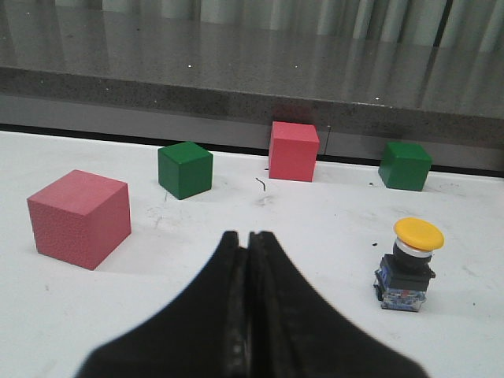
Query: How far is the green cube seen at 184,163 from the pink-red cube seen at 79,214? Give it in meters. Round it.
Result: 0.14 meters
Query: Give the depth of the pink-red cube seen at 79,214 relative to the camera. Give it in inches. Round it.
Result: 12 inches
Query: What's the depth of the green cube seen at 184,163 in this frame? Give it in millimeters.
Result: 436 millimeters
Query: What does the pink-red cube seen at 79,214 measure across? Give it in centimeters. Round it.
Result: 9 centimeters
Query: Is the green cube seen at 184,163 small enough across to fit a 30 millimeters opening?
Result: No
